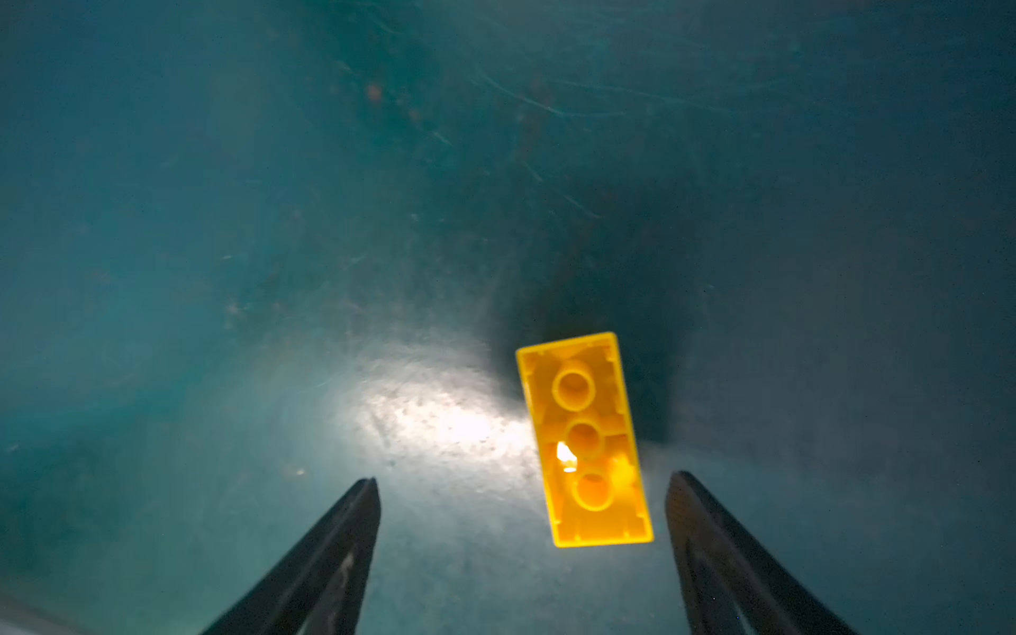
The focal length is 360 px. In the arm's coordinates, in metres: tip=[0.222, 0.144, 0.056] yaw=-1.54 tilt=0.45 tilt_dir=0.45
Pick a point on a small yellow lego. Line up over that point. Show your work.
Small yellow lego: at (573, 378)
Where the gripper would land: (536, 462)
Gap right in the image: about 0.012 m
Gap up in the image: about 0.027 m
Image right, in the arm's axes = (cos(yaw), sin(yaw)) = (cos(-1.54), sin(-1.54)) = (0.031, -1.000)
Image up, in the arm's axes = (-sin(yaw), cos(yaw)) = (1.000, 0.031)
Move = gap right * image right + gap up * image up = 0.012 * (0.031, -1.000) + 0.027 * (1.000, 0.031) = (0.027, -0.011) m
New position = tip + move = (0.222, 0.144) + (0.027, -0.011) = (0.249, 0.133) m
Distance to move = sqrt(0.027^2 + (-0.011)^2) = 0.029 m
Lined up to begin with (within 0.02 m)? 0.029 >= 0.02, so no
